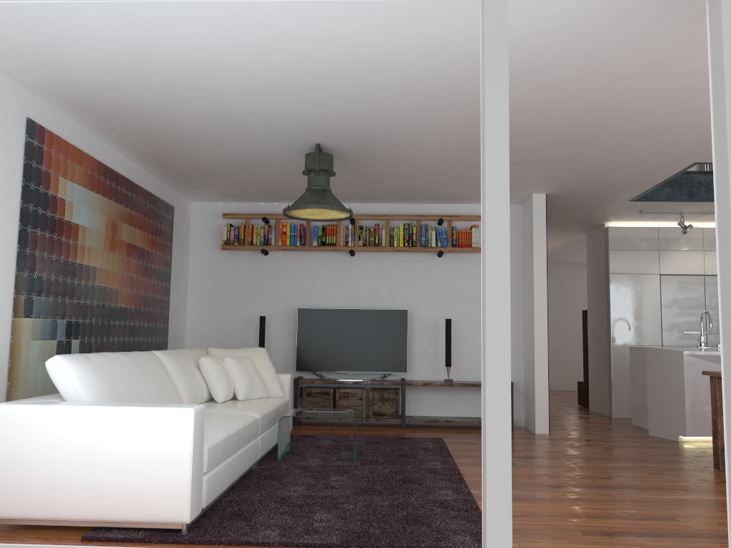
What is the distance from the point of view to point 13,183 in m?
3.95

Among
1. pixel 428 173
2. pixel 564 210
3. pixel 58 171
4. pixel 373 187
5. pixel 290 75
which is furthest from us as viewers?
pixel 564 210

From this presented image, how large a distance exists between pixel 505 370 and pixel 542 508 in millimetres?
1765

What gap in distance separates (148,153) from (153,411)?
3.15 metres

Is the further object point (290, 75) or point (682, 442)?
point (682, 442)

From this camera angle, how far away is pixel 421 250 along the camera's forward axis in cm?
712

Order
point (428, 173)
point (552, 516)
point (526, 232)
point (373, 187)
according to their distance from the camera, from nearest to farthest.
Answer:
1. point (552, 516)
2. point (428, 173)
3. point (373, 187)
4. point (526, 232)

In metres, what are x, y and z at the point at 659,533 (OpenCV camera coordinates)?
(1.46, 1.29, 3.14)

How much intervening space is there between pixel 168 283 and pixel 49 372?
11.3 feet

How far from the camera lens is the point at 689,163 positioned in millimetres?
5531

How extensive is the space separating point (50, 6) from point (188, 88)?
42.1 inches

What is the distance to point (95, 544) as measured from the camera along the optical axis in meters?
2.83

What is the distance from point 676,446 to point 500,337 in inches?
179

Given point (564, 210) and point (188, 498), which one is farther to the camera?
point (564, 210)

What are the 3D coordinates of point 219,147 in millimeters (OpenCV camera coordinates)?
(-1216, -1055, 5272)

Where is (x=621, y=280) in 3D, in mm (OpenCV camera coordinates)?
(3279, 87, 8112)

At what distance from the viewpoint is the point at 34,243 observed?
416 cm

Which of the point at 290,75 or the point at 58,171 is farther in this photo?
the point at 58,171

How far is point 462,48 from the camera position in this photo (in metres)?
3.42

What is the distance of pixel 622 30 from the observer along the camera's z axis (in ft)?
10.5

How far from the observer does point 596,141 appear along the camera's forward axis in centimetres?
497

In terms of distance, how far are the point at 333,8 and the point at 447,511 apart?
8.67ft

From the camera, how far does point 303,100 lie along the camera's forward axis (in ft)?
13.8
